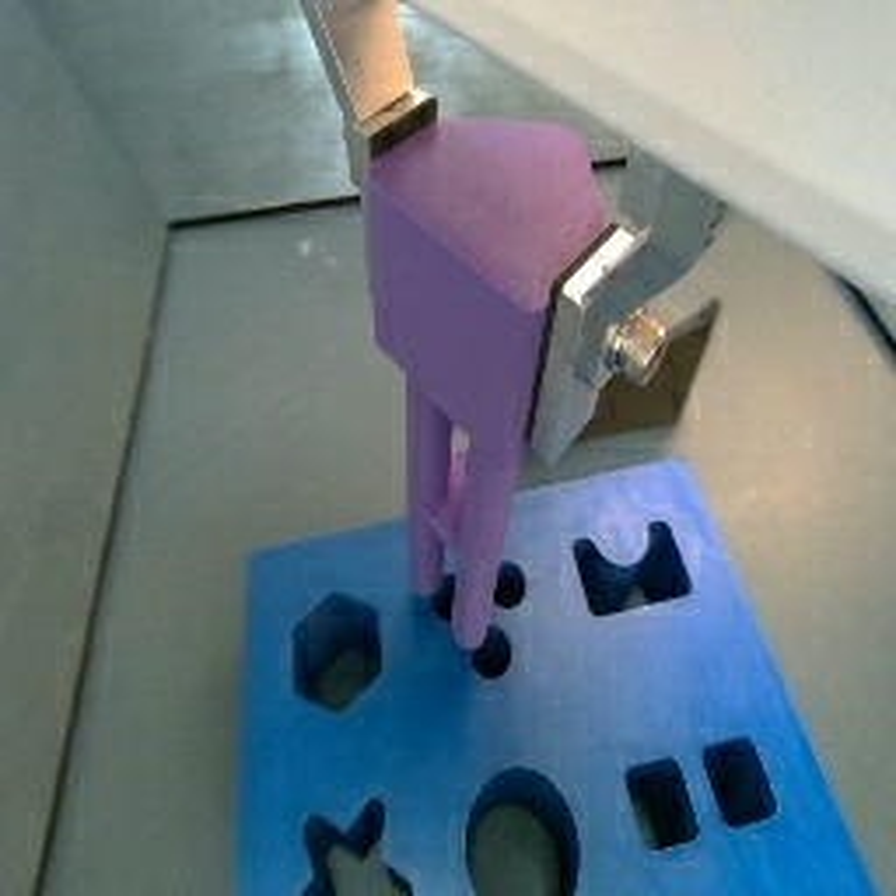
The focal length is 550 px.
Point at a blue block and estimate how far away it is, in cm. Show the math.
Pixel: (659, 743)
Edge pixels: (246, 679), (778, 679)
Size in the image = 778 - 246 = 532 px
Actual size ~ 22.8 cm
Depth = focal length * actual size / size in the image = 550 * 22.8 / 532 = 23.6 cm
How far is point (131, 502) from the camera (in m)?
0.344
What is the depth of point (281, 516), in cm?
33.6
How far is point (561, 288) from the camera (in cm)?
12.4
